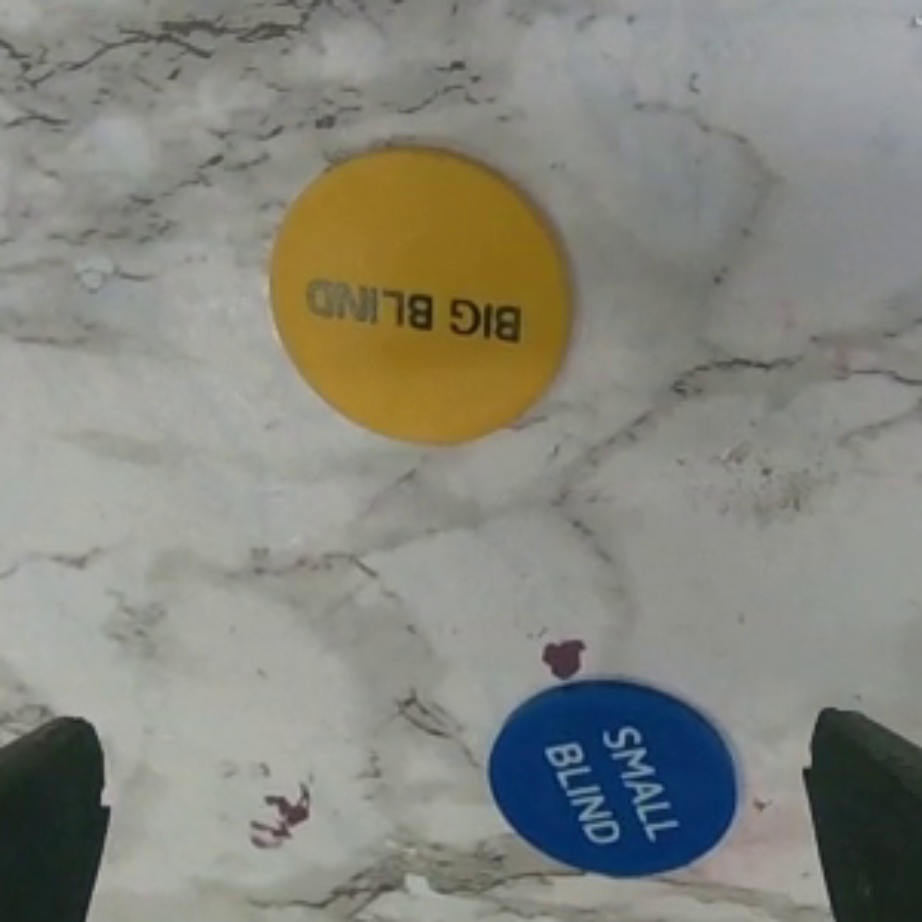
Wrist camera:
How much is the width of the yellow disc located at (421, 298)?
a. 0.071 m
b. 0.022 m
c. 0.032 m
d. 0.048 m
d.
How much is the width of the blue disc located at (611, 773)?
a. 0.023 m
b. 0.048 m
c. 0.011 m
b.
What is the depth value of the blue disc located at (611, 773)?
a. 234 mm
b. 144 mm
a.
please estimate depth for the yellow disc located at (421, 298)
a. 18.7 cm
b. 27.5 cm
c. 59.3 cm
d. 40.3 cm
a.
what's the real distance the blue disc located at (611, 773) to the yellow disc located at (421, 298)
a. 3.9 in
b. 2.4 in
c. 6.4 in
a.
